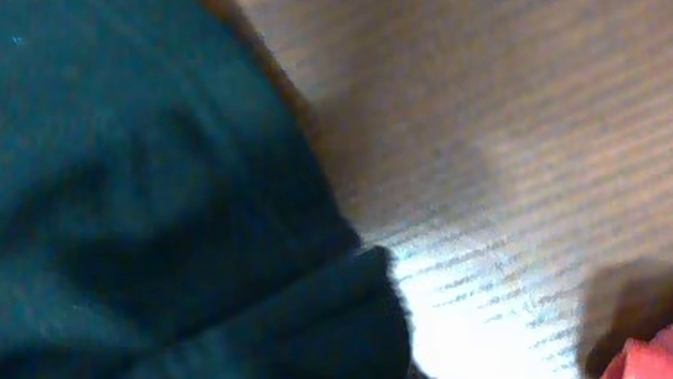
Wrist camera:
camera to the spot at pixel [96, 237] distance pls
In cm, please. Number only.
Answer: 16.0
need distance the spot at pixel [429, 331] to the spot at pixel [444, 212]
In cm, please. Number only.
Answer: 3.4
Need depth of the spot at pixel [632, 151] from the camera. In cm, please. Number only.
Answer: 14.0
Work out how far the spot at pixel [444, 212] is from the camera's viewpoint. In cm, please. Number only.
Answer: 14.9
